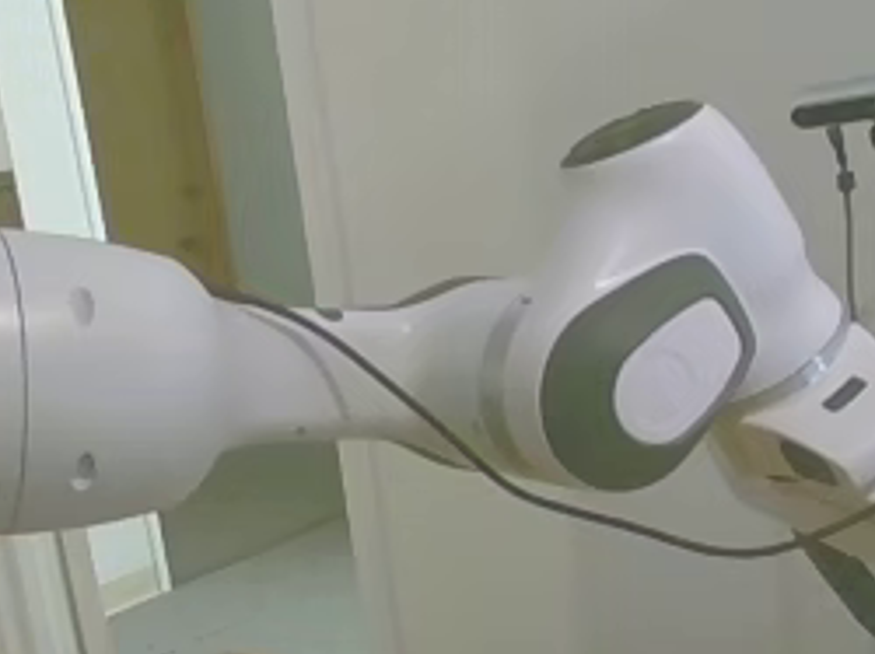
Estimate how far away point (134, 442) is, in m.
0.461
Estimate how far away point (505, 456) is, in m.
0.604
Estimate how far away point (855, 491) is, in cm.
59.4
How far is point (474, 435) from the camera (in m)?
0.616
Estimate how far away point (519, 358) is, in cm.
57.0
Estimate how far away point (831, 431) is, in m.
0.602
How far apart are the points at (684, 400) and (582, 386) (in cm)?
4.7
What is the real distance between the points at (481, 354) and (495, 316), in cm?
1.9
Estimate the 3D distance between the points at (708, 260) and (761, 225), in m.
0.036
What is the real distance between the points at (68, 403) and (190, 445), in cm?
5.3
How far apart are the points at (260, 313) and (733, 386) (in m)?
0.208
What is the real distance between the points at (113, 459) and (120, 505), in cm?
2.5
